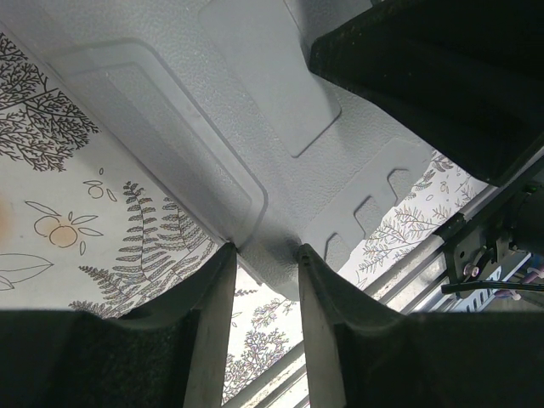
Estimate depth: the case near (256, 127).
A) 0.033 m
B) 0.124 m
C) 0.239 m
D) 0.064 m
B)
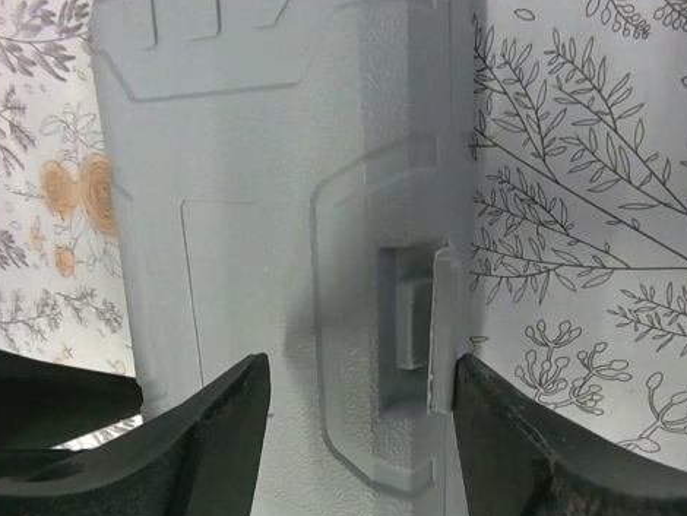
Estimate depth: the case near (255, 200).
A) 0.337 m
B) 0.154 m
B)
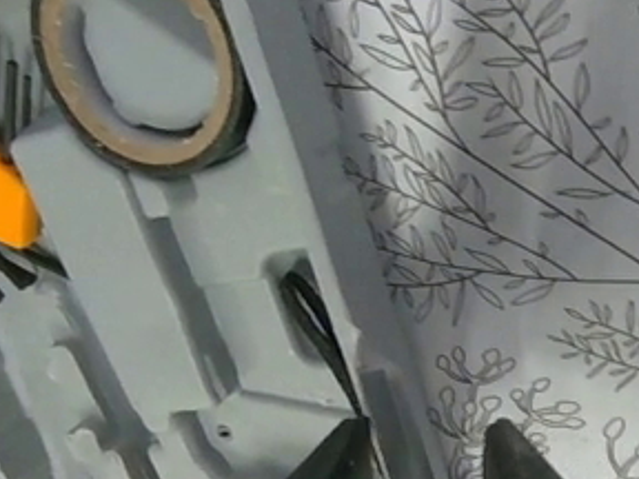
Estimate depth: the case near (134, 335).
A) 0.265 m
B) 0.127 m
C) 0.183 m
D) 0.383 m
C)
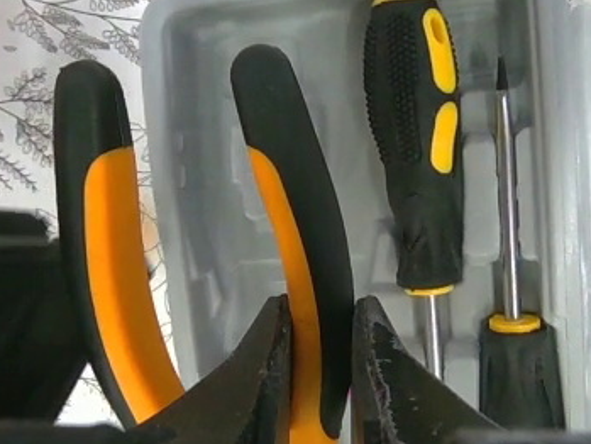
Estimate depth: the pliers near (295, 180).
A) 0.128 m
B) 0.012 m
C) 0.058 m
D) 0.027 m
A)
